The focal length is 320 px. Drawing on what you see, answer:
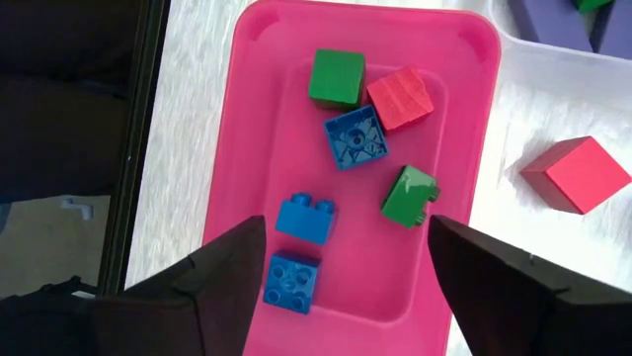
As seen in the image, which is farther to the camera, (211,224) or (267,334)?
(267,334)

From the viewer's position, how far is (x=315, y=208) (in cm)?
19.9

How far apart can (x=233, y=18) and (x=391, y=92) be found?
135 mm

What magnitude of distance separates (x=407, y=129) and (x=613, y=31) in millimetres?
121

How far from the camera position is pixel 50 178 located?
1.759 ft

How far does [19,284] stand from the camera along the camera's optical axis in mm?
1191

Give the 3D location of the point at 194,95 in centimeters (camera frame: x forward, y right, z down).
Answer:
(24.5, -9.2, -6.5)

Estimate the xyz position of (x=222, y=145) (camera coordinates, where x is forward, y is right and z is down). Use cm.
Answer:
(17.1, -4.9, -1.8)

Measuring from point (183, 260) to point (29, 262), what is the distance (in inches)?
60.75

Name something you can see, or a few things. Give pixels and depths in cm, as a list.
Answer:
- red cube [576,173]: 17.0 cm

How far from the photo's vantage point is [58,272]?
1.149m

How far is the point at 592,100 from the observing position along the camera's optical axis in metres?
0.193

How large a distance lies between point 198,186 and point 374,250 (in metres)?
0.139

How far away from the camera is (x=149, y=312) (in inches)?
1.74

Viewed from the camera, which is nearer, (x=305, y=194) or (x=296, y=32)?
(x=296, y=32)

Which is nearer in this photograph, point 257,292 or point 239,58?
point 257,292

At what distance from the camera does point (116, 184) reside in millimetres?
261

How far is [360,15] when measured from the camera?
0.158 meters
